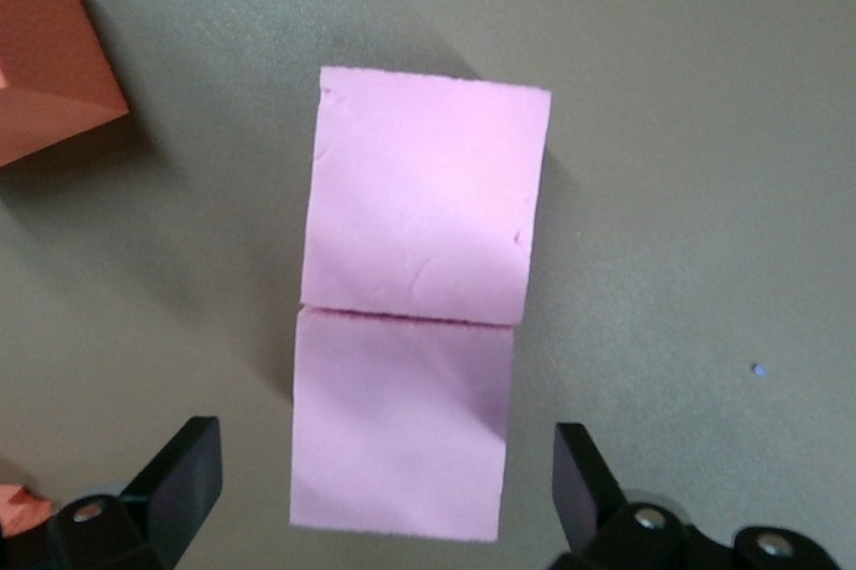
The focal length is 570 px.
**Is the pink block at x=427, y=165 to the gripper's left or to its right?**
Right

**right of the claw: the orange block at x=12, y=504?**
No

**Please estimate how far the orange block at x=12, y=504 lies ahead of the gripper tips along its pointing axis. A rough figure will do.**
0.04 meters

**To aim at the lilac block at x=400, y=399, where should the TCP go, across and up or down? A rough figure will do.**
0.00 meters to the right, then 0.02 meters up

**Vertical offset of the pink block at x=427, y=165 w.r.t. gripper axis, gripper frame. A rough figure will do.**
0.08 meters up

